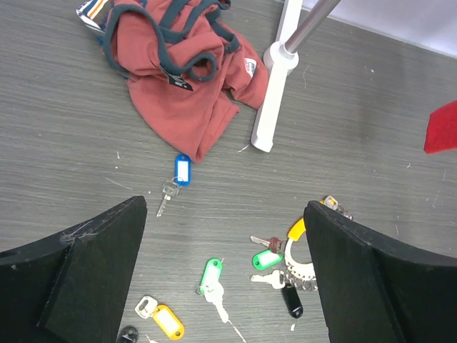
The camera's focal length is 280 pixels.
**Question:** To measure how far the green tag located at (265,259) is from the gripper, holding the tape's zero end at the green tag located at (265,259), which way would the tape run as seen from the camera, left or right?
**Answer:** Left

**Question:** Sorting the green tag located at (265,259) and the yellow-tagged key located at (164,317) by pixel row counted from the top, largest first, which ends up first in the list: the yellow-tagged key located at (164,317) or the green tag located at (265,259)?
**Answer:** The yellow-tagged key

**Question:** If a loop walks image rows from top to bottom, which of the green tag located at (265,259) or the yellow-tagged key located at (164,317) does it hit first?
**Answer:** The green tag

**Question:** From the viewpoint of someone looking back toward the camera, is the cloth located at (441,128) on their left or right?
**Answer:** Left

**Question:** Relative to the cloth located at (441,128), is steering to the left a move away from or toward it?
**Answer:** Away from

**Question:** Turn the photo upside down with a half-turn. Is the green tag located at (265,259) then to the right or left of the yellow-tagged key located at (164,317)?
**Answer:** Left

